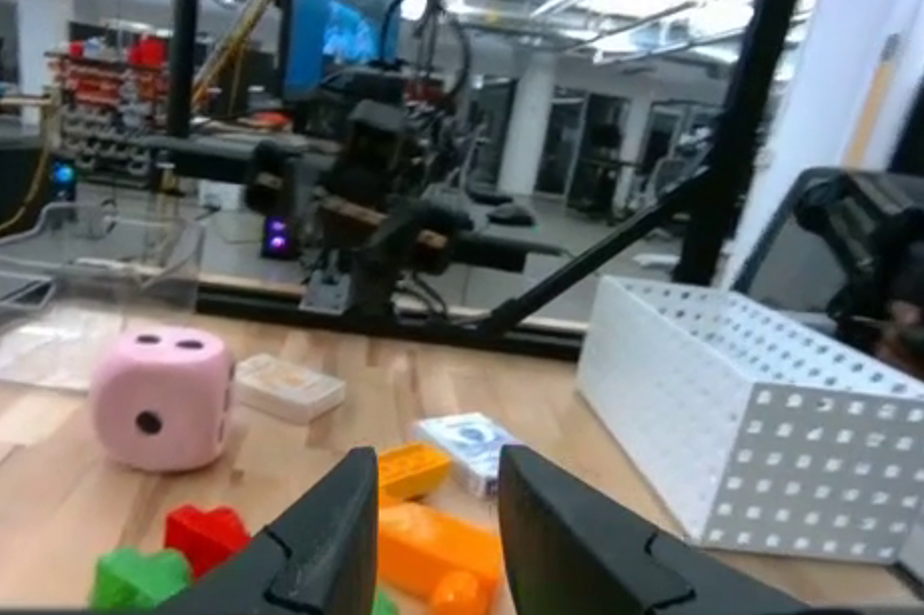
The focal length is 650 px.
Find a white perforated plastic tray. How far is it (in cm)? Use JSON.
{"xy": [786, 439], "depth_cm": 40.0}
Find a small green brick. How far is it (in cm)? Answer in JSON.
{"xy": [141, 579], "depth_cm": 29.0}
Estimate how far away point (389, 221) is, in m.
0.526
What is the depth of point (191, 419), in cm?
41.7
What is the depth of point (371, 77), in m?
0.580
